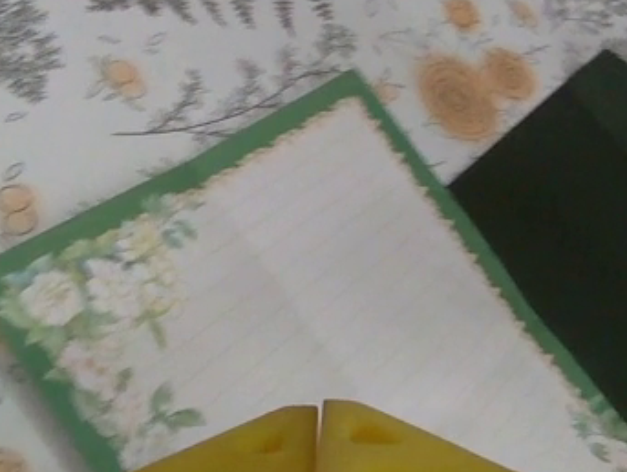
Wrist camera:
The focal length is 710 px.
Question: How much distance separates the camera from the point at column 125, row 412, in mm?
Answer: 205 millimetres

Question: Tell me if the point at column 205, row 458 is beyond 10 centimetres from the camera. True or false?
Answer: False

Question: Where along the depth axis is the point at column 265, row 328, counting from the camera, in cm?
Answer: 23.5 centimetres

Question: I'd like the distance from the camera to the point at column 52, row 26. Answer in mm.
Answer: 242 millimetres

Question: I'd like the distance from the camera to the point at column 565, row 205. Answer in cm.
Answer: 32.4 centimetres

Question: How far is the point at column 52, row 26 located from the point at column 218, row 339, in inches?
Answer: 4.8 inches

